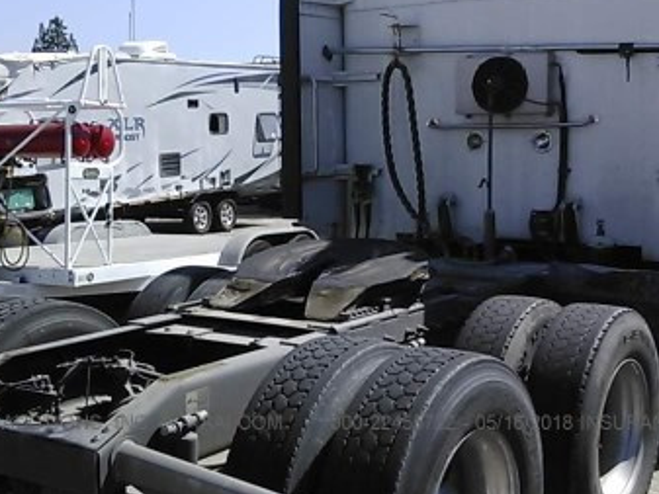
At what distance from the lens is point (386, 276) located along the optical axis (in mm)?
4890

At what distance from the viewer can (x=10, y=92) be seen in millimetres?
16504

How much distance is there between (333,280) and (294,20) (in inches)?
89.3

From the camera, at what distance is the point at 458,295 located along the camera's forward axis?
514cm

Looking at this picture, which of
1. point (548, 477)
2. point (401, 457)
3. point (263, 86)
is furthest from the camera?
point (263, 86)

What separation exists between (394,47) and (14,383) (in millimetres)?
3533

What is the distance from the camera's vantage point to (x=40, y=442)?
3.11m

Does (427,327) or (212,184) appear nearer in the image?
(427,327)

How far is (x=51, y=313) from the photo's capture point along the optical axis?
14.8 ft

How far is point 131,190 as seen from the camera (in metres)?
17.6

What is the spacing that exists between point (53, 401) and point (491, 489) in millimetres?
1681

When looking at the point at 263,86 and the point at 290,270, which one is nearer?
the point at 290,270

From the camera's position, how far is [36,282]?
8694mm

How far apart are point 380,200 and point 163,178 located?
1206 cm

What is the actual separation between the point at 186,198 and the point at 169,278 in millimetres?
13483

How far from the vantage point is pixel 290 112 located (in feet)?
21.3

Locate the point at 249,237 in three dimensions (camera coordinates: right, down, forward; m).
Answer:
(-0.49, -0.06, 6.11)

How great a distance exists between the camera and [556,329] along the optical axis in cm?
456

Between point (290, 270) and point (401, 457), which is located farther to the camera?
point (290, 270)

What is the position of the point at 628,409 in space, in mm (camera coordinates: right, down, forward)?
(1426, 770, 4858)

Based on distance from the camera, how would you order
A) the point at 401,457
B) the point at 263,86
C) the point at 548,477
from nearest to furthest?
the point at 401,457 → the point at 548,477 → the point at 263,86

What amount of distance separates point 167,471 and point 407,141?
399 cm

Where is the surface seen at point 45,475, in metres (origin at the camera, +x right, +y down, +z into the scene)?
(-0.87, 0.70, 3.12)
